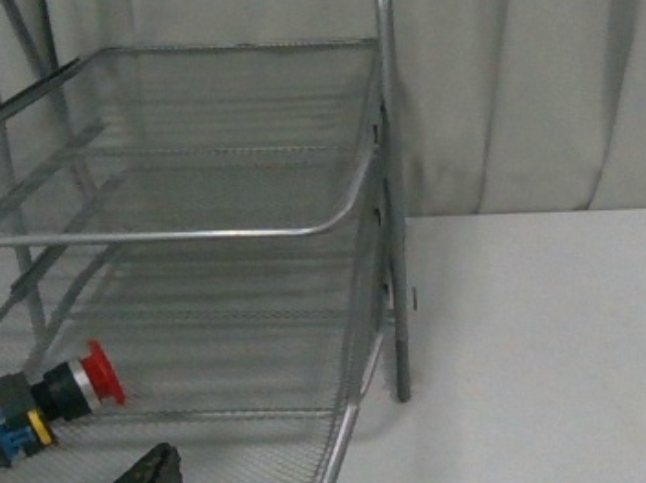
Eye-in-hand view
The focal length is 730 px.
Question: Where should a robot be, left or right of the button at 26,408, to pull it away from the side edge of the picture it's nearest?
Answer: Right

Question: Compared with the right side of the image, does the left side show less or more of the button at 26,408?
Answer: More

